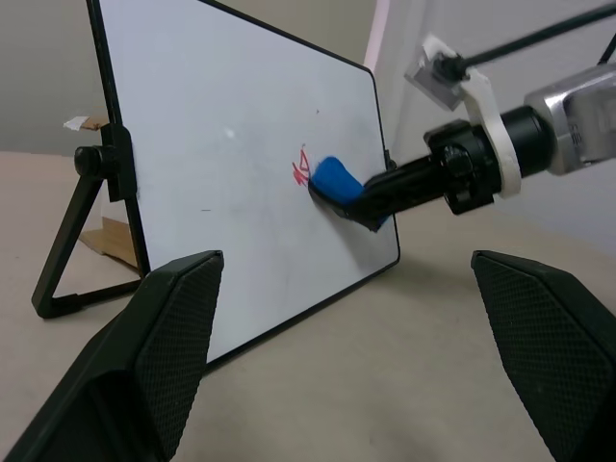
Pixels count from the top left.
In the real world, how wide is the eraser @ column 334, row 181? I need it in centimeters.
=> About 3.6 centimeters.
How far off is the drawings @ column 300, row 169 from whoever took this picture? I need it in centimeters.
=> About 26.6 centimeters.
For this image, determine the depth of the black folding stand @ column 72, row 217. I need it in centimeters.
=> About 17.5 centimeters.
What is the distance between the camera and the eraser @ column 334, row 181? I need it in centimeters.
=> About 27.5 centimeters.
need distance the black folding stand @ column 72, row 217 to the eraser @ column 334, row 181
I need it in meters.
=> About 0.166 meters.
